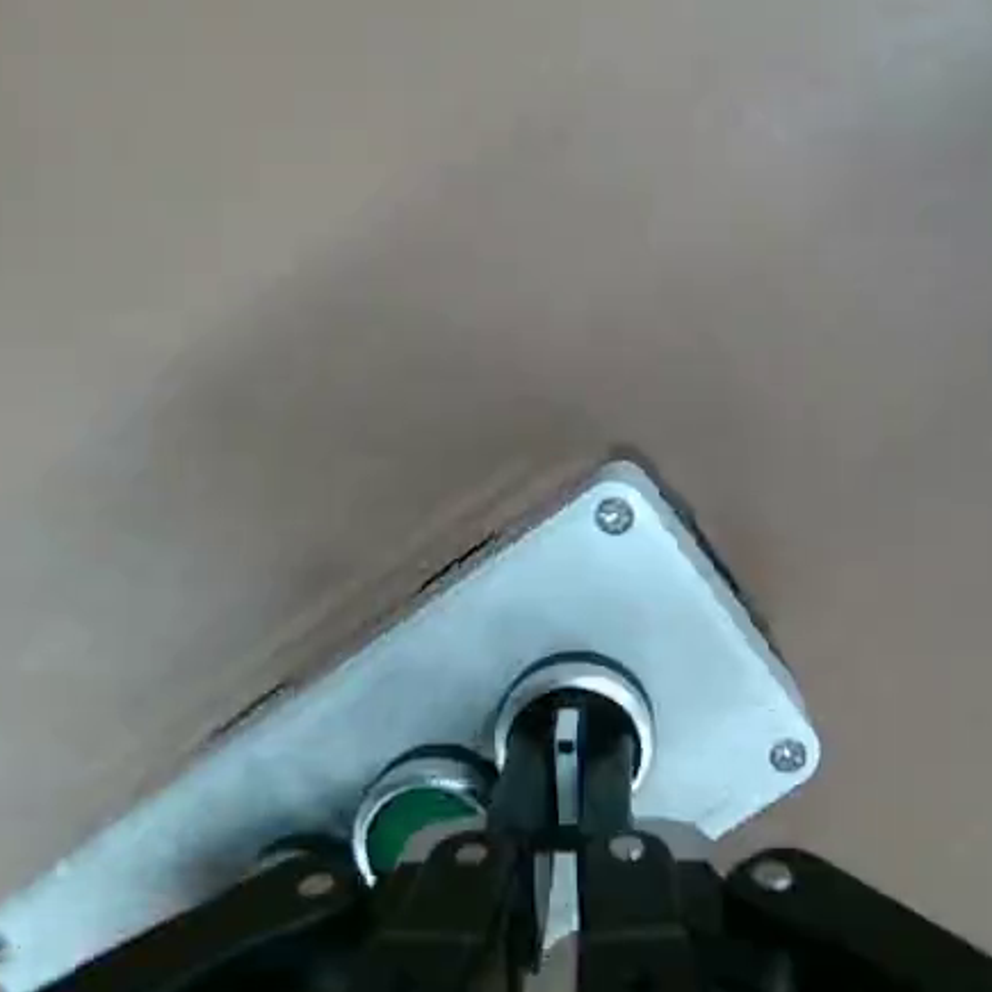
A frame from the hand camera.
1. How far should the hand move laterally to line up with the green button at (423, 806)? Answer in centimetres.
left by 2.8 cm
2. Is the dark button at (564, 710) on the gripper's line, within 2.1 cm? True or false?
true
